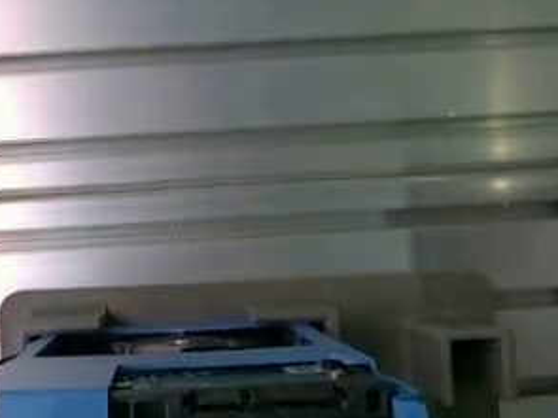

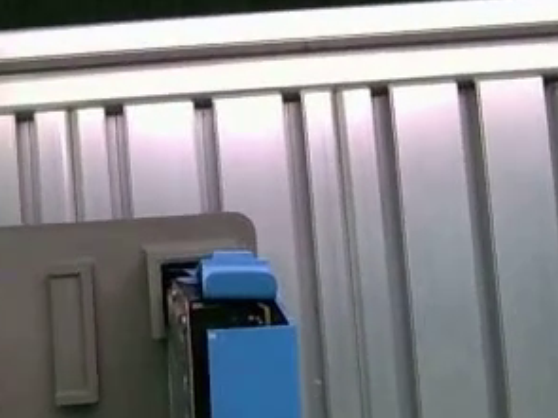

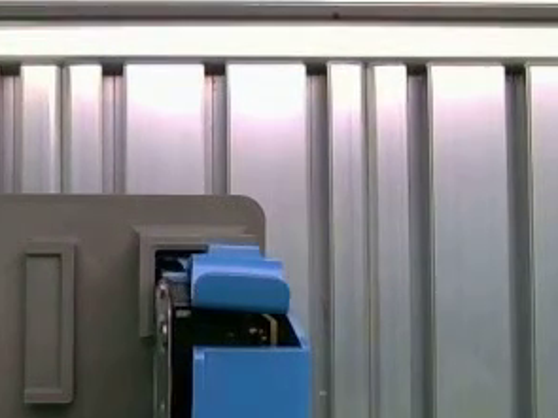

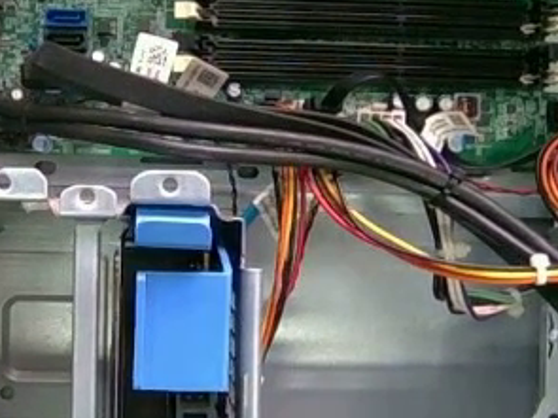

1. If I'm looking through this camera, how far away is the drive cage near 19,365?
approximately 11.9 inches
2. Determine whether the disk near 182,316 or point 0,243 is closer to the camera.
the disk near 182,316
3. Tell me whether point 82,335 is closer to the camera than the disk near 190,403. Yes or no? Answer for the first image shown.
no
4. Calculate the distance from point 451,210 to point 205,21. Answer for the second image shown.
approximately 5.5 inches
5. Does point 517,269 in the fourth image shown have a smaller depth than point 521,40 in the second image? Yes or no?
yes
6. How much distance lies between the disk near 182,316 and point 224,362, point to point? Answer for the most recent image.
approximately 0.5 inches
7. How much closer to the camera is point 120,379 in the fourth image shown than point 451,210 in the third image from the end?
7.2 inches
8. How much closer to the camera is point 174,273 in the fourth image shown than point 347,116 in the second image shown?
7.3 inches
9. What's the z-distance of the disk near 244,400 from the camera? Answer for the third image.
approximately 5.0 inches
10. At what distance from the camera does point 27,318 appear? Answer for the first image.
approximately 12.4 inches
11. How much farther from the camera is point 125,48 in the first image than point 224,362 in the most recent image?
6.8 inches
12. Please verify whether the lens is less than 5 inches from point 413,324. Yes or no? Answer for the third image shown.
no
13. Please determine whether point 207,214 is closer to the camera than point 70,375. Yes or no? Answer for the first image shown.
no
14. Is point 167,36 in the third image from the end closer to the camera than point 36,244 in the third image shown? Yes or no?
no
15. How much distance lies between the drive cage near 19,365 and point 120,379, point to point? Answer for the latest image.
approximately 6.2 inches
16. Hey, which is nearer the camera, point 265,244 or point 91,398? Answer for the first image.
point 91,398
